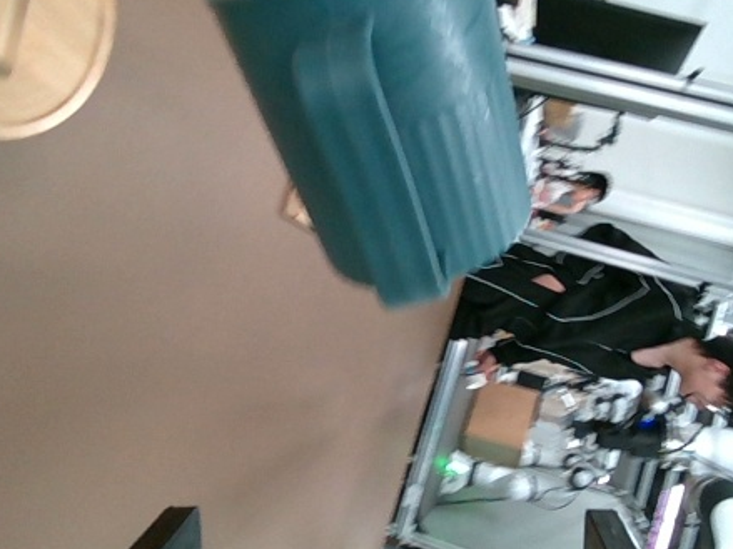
<question>Determine the vertical component, in the gripper camera image, of the cup at 363,35's offset from the gripper's pointing line.</question>
<answer>11.9 cm up</answer>
<question>Sideways adjustment for the handle at 363,206?</question>
<answer>1.0 cm to the left</answer>
<question>The gripper needs to line up with the cup at 363,35; what side-to-side move does that take?</question>
<answer>0.7 cm to the left</answer>
